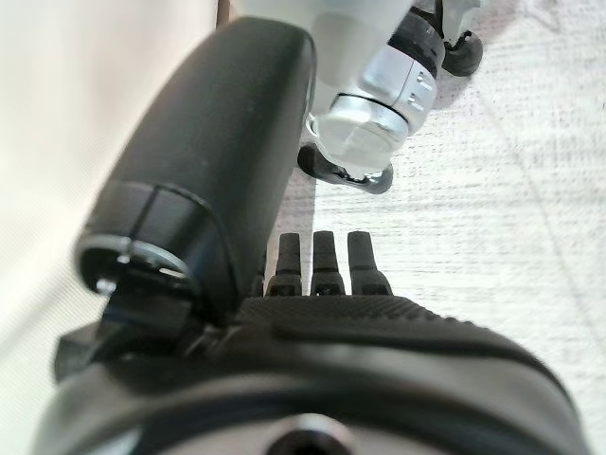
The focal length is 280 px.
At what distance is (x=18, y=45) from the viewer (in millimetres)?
284

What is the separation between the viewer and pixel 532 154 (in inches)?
18.73

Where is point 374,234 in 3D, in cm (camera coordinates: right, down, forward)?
(18.6, 1.7, 56.0)

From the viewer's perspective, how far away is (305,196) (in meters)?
0.61

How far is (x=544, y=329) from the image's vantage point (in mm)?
466

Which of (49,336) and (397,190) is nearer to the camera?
(49,336)

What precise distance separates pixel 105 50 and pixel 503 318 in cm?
69.2

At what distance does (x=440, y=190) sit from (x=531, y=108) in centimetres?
19.1

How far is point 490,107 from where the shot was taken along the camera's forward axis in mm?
498

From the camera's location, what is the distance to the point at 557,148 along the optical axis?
0.47 m

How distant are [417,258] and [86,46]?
22.57 inches

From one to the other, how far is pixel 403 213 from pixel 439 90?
0.23 metres

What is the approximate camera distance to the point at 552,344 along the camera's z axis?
18.18 inches

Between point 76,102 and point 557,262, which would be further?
point 557,262

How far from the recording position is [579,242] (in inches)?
17.80

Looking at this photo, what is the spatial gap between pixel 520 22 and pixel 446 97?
16.9 cm

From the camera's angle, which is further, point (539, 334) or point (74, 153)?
point (539, 334)

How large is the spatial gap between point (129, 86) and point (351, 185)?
396 mm

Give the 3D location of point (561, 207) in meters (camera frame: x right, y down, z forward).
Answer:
(0.458, -0.030, 0.461)

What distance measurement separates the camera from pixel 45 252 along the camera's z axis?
28.1 centimetres

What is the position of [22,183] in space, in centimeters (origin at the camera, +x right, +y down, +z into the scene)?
(-25.1, -4.1, 27.9)
